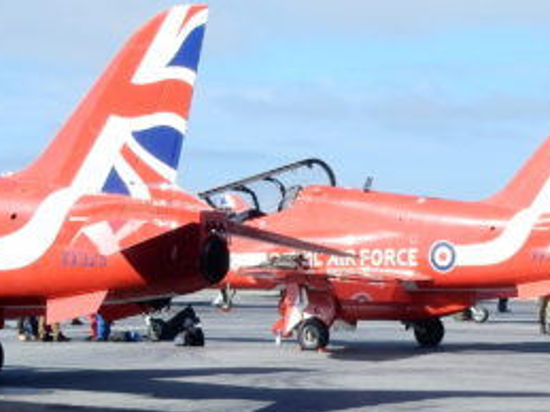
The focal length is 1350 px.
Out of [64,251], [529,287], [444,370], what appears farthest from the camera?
[529,287]

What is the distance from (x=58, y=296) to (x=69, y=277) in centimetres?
30

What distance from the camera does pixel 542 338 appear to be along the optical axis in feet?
91.6

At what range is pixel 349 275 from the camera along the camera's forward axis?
76.4 feet

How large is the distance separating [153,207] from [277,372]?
5.12 m

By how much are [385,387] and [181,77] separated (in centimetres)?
436

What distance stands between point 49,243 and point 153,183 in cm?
151

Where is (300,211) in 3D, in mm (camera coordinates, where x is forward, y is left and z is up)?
(25350, -481, -100)

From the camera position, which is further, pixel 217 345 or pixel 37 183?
pixel 217 345

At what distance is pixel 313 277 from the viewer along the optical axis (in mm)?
23032

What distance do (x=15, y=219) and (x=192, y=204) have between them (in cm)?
186

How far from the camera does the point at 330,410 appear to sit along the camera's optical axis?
43.7 feet

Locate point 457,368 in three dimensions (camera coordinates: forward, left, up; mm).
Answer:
(19078, -2592, -2305)

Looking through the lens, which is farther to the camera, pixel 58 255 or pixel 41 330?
pixel 41 330

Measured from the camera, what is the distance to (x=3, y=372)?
17763mm

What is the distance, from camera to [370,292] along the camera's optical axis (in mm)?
23375

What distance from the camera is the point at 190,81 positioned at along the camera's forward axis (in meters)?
15.2

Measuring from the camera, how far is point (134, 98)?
15.1 metres

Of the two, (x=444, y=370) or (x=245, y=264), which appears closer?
(x=444, y=370)

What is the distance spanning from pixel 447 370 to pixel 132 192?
6.02 m

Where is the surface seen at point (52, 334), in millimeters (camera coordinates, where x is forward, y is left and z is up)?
(25620, 4190, -2421)

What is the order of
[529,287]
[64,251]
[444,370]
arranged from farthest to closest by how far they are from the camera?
[529,287], [444,370], [64,251]

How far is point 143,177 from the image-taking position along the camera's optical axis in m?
14.9
